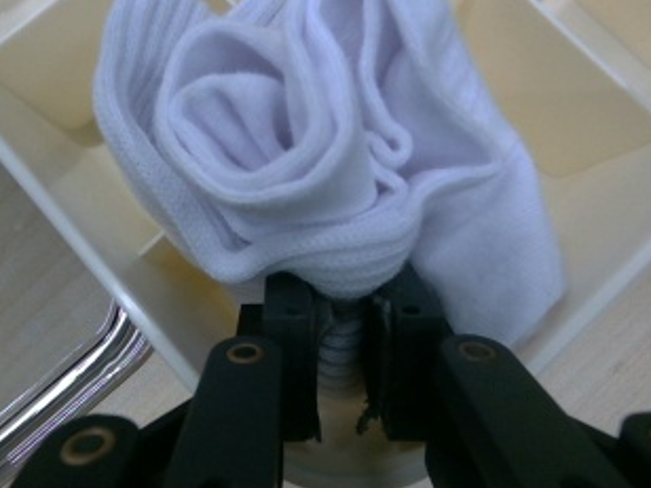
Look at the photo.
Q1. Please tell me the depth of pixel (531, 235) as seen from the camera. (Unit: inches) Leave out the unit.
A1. 3.2

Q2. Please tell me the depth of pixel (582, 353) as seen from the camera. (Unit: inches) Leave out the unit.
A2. 6.2

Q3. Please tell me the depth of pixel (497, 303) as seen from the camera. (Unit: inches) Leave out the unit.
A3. 3.3

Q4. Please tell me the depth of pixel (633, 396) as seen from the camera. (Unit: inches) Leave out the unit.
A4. 6.2

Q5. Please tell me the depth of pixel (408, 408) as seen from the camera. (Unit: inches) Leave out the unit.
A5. 2.9

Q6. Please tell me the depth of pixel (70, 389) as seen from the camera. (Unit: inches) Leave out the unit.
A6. 5.6

